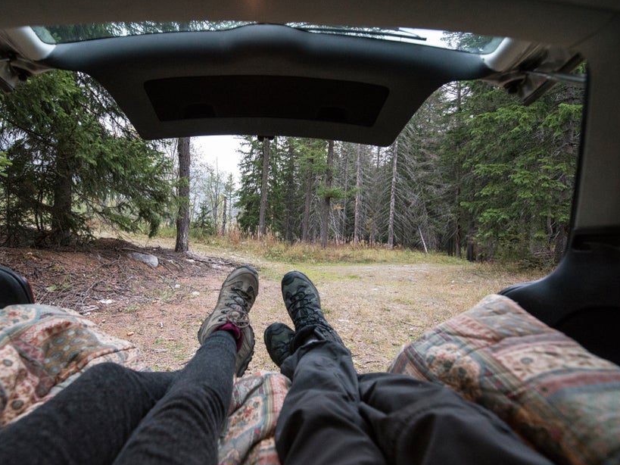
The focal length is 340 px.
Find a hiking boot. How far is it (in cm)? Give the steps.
Position in the image: (235, 313)
Edges: (237, 375), (239, 266)
Apparent size = sqrt((239 - 237)^2 + (375 - 266)^2) = 109 px
True size ≈ 25.0 cm
Depth = focal length * true size / apparent size = 340 * 25.0 / 109 = 78.0 cm
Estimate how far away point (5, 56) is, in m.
0.623
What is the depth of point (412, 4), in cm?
48.5
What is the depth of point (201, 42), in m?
0.585
